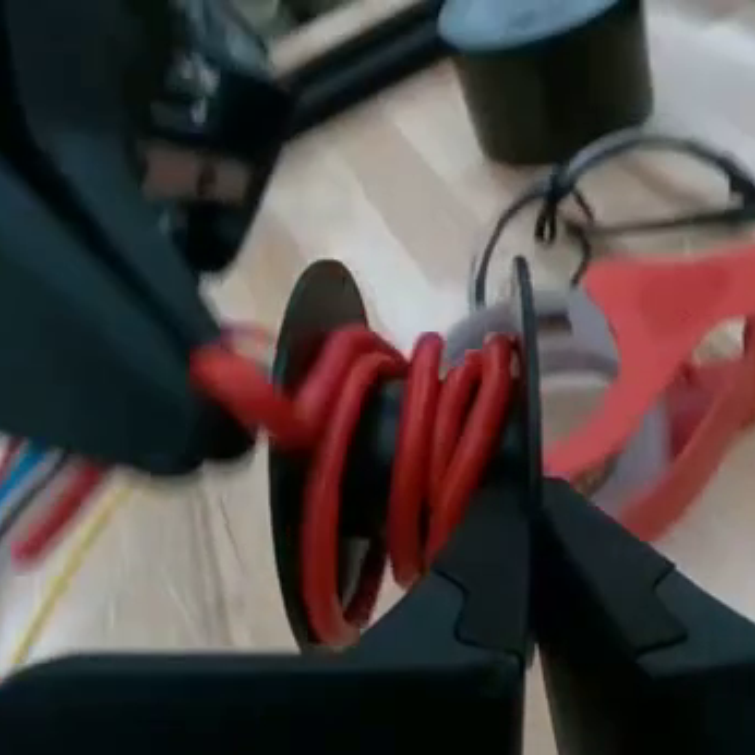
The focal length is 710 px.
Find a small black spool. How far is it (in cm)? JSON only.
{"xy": [548, 53], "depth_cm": 33.5}
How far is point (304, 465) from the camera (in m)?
0.104
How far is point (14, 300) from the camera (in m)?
0.079
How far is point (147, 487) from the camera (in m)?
0.327
